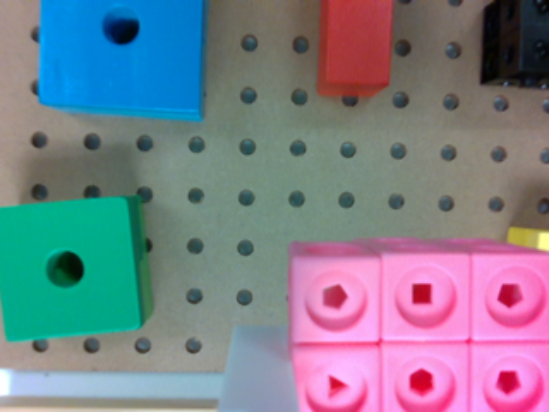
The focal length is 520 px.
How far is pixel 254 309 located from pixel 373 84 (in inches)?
4.87

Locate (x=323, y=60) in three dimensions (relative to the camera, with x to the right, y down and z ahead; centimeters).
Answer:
(2.2, -6.6, 24.3)

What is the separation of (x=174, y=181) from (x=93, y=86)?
0.058 m

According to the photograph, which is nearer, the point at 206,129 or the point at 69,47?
the point at 69,47

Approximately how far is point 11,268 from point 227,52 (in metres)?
0.141

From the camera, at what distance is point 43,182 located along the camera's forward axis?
0.260 m

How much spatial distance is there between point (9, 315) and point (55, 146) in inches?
3.22

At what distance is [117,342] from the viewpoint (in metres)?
0.266

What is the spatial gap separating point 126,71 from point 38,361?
150mm

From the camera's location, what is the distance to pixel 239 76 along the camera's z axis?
0.855ft

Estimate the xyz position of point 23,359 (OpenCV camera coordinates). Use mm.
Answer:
(-126, 77, 264)

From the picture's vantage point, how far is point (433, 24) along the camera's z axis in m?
0.263

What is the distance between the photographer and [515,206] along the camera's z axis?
0.885 ft

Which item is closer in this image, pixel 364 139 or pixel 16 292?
pixel 16 292

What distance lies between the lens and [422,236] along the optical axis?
0.269 meters

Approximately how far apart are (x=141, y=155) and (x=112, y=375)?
11.1 cm

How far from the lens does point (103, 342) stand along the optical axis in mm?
265

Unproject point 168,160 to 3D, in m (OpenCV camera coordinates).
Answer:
(-0.053, -0.022, 0.261)

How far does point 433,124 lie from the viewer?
0.871 ft

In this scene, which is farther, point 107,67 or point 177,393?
point 177,393

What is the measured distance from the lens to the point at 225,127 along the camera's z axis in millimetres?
262
